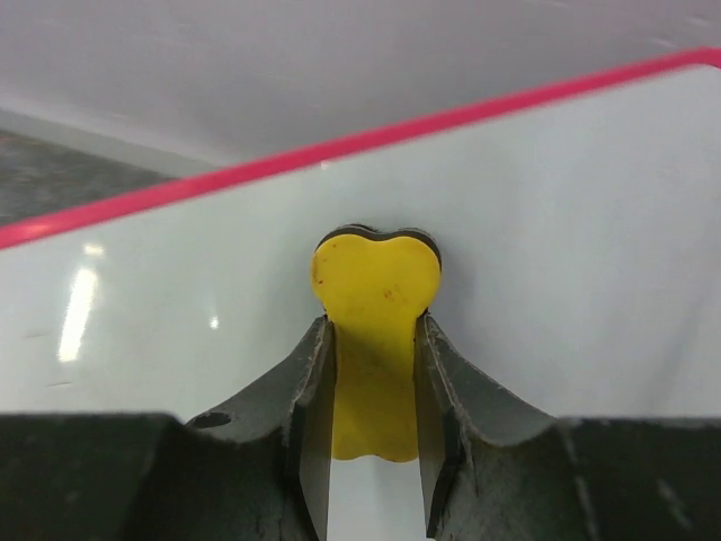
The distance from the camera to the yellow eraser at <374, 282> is 137 mm.
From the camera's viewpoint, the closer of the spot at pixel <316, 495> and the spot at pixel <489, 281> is the spot at pixel <316, 495>.
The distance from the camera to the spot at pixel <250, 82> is 319 mm.
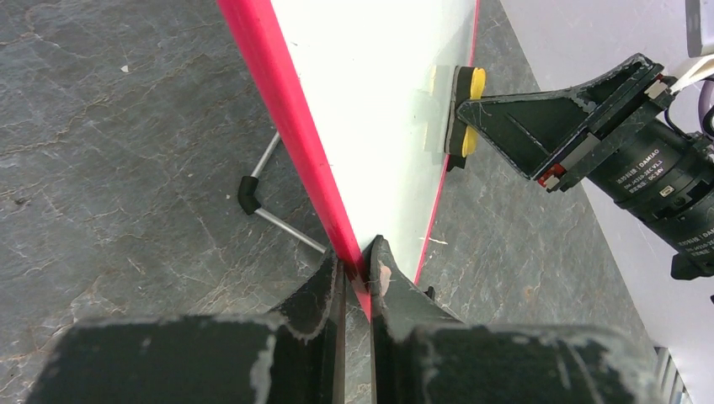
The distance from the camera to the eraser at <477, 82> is 290 mm.
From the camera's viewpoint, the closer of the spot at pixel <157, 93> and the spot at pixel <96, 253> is the spot at pixel <96, 253>.
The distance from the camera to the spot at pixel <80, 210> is 188 mm.
